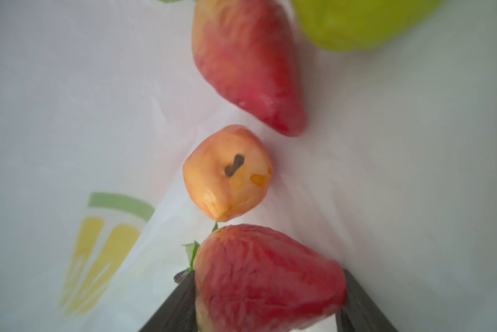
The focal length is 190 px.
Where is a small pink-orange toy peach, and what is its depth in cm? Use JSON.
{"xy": [228, 172], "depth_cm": 11.2}
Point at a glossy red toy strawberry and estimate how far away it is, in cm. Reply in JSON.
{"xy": [267, 270], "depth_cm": 8.0}
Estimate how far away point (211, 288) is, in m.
0.079
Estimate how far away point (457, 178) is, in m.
0.061
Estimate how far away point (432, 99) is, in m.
0.063
